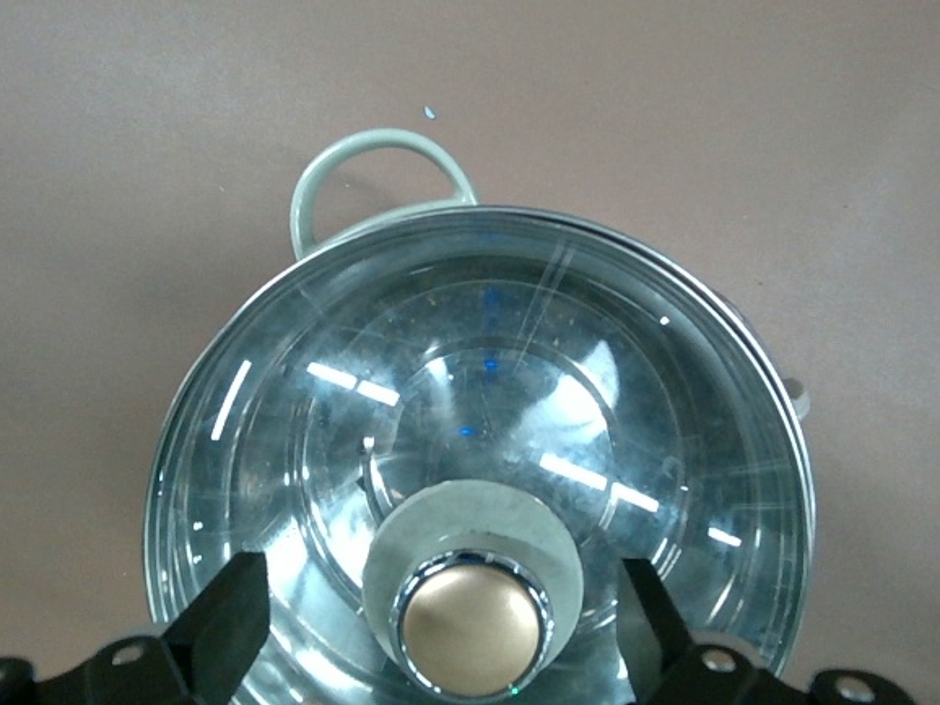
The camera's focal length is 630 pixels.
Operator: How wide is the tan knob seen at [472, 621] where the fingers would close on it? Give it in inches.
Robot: 1.5 inches
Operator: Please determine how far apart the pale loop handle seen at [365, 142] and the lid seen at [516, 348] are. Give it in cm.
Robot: 12.6 centimetres
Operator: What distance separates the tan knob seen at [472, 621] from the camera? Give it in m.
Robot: 0.173 metres
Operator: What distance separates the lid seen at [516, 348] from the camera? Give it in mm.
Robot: 330 millimetres
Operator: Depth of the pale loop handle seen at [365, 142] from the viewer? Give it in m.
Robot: 0.271 metres
